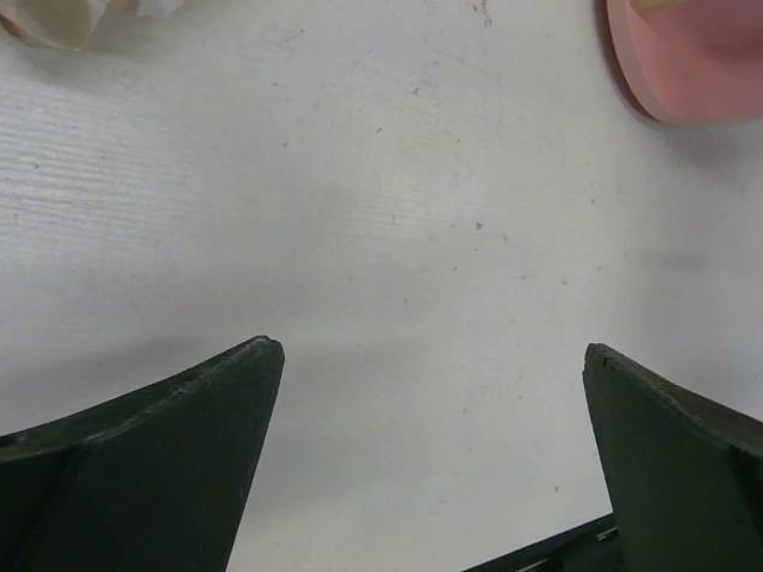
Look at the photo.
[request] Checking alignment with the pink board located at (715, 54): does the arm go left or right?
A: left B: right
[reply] B
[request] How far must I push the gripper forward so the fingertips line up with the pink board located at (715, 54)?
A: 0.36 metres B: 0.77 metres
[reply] A
